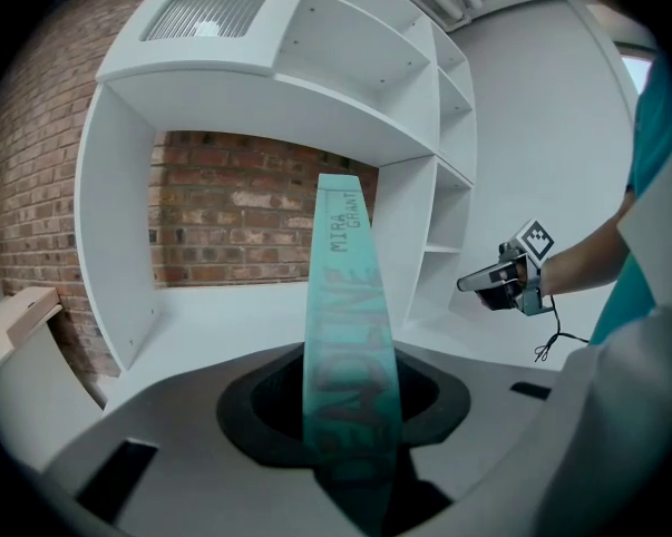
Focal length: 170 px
1. distance from camera to the book at (348,337)?
7.3cm
2. What is the distance between the spot at (372,133) and the brick wall at (243,213), measured point to point?
42.4cm
3. How far away from the viewer does the brick wall at (243,213) sit?
46.9cm
4. More than 40cm between the camera and the spot at (263,280)?
yes
5. Which is closer to the camera if you compare the spot at (282,320) and the spot at (372,133)?
the spot at (372,133)
6. Which has more distance from the camera: the spot at (252,127) or the spot at (323,306)?
the spot at (252,127)
7. How far into the scene is the spot at (458,228), counting from the camera?
54.1cm
